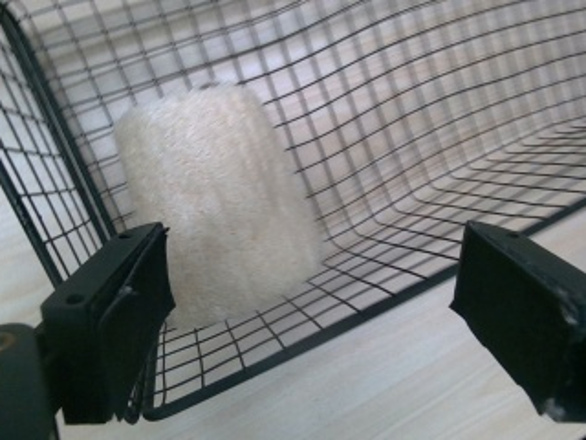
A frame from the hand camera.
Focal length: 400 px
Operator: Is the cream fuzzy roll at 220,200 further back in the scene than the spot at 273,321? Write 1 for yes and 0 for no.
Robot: 0
